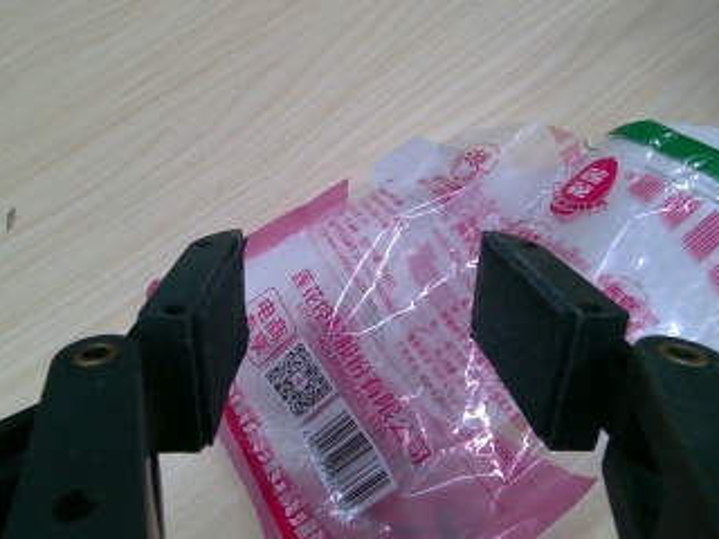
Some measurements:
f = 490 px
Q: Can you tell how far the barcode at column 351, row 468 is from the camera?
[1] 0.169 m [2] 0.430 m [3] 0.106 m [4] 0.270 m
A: 1
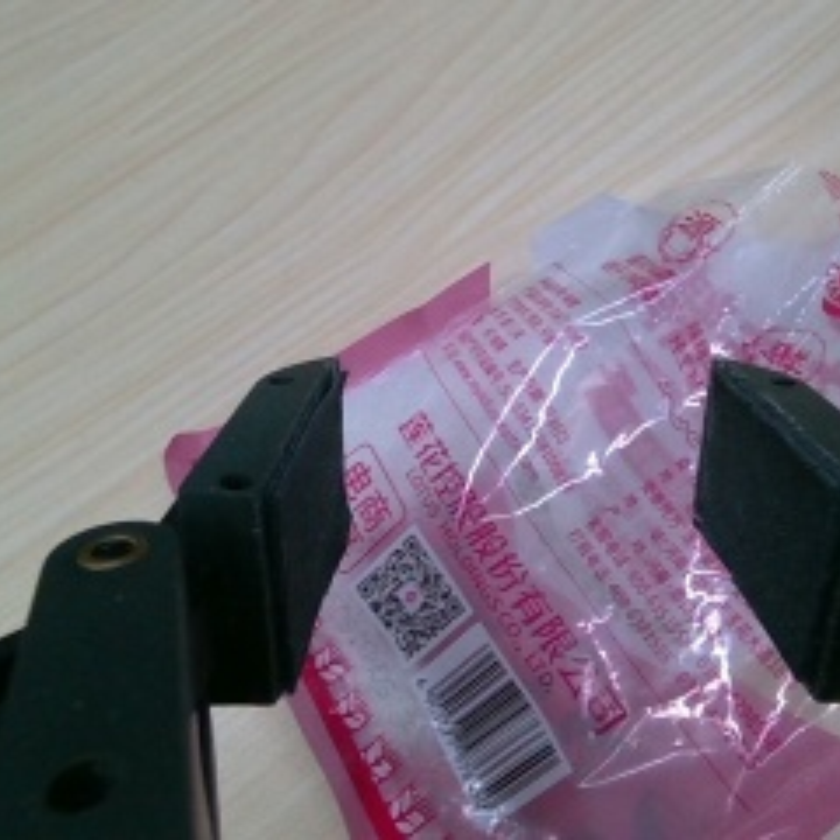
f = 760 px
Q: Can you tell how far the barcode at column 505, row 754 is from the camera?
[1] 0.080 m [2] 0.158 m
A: 2
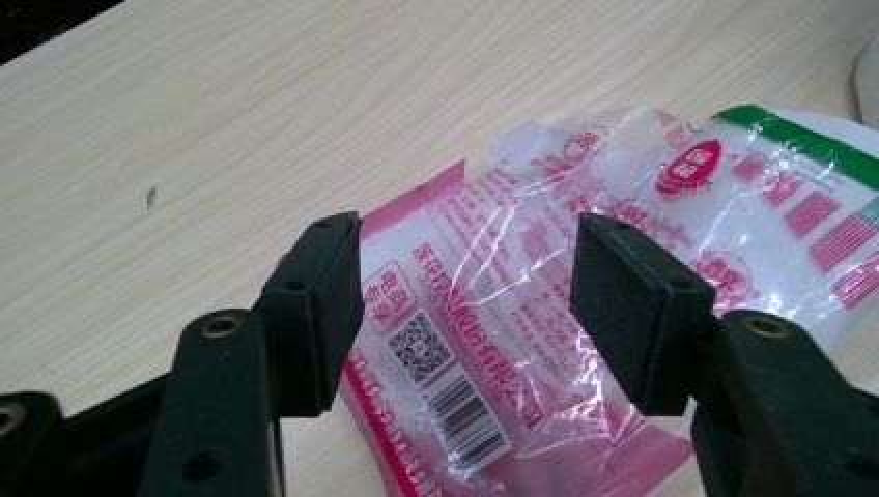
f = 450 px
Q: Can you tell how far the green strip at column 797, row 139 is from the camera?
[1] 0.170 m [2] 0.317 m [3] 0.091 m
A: 1
